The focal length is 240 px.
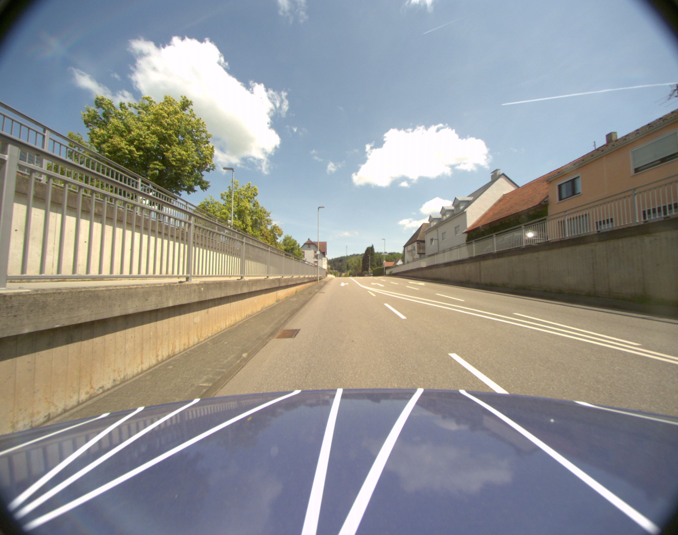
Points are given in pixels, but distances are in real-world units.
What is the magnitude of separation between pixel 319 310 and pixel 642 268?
11.1 m

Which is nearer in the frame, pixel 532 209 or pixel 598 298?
pixel 598 298

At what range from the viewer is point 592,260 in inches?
367

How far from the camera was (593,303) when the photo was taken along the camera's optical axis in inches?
342

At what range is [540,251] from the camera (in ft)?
38.2

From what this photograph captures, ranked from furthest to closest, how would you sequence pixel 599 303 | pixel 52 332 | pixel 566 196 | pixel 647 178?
pixel 566 196, pixel 647 178, pixel 599 303, pixel 52 332

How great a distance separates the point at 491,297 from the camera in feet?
39.7

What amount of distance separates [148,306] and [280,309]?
6.11m

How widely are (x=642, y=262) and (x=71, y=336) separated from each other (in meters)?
13.7

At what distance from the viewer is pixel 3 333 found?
186 cm

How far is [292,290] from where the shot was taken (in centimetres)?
1313

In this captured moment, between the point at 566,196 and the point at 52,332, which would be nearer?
the point at 52,332

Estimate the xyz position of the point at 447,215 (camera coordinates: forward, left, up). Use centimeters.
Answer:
(3624, -1634, 828)

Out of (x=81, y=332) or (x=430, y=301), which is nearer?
(x=81, y=332)

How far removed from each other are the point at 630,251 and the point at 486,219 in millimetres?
21999

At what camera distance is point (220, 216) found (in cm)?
2355

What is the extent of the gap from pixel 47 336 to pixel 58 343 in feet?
0.40

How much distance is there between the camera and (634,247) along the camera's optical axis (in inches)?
314

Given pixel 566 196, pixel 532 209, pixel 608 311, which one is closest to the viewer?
pixel 608 311

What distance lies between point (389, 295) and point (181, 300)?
38.4 ft

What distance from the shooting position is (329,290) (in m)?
19.1

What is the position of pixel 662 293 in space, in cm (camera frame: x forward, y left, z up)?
(729, -986, -70)

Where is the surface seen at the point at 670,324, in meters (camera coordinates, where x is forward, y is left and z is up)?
(6.21, -8.63, -1.41)
